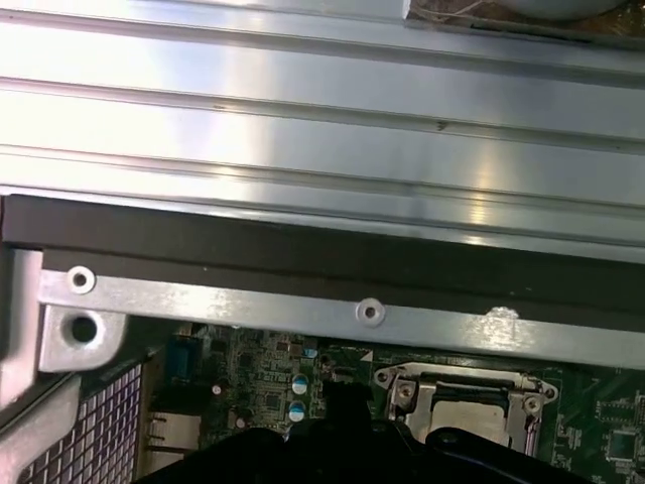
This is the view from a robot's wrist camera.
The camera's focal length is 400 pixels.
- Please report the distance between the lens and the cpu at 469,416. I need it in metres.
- 0.214 m
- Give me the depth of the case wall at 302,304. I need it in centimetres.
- 6.9 cm
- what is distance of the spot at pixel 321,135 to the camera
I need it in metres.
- 0.240 m
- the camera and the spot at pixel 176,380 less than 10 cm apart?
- nope
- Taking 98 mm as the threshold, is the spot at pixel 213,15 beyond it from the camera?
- yep
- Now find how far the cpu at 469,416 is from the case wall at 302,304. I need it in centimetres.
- 18.6 cm
